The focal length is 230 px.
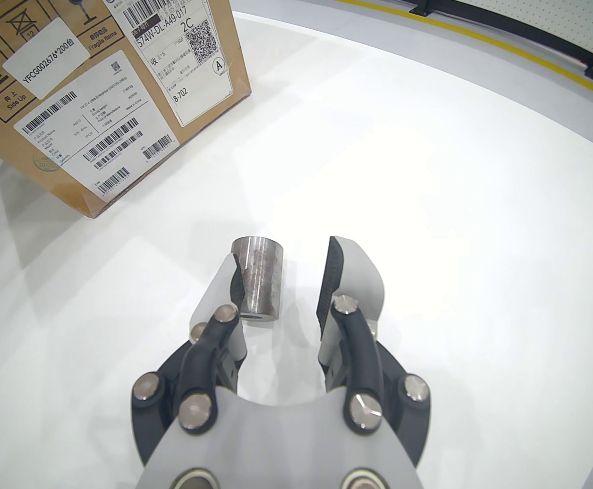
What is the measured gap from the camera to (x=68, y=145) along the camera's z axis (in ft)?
0.564

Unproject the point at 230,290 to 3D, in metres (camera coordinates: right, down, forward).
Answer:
(-0.028, 0.021, 0.097)

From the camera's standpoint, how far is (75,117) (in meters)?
0.164

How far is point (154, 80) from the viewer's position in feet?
0.621

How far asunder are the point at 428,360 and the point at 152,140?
300 mm

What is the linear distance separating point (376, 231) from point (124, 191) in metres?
0.255

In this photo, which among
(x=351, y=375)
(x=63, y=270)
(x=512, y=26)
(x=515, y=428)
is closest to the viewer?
(x=351, y=375)

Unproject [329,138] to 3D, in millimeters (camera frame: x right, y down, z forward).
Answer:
(32, -103, 223)

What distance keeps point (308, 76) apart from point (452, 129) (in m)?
0.173

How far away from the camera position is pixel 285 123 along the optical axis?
240 mm

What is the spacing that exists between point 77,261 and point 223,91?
22.8 centimetres

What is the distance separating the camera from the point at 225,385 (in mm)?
72

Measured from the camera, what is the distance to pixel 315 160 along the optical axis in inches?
8.43

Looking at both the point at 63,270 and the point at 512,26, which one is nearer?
the point at 63,270

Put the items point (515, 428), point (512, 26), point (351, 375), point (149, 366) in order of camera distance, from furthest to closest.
1. point (512, 26)
2. point (149, 366)
3. point (515, 428)
4. point (351, 375)

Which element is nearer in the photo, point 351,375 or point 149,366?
point 351,375

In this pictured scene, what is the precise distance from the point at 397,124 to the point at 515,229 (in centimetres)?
13.5

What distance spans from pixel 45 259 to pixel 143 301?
0.140 meters

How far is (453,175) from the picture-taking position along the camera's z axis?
0.190 meters

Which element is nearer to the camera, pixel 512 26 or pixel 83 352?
pixel 83 352

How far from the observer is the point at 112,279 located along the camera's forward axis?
19.4 cm

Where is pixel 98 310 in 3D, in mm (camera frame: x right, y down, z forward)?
(-168, 57, 183)

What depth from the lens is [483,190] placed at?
181mm
